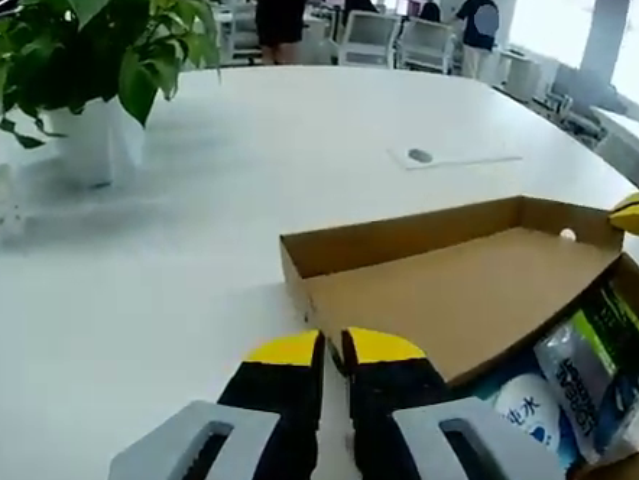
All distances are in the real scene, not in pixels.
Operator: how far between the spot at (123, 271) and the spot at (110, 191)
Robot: My estimate is 15.0 cm.
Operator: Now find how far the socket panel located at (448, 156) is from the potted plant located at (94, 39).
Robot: I get 52.4 cm.
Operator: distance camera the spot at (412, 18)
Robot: Maybe 241.8 cm.
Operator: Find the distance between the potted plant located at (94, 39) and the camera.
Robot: Looks like 18.2 cm.
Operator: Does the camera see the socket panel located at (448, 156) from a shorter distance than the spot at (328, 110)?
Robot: Yes.
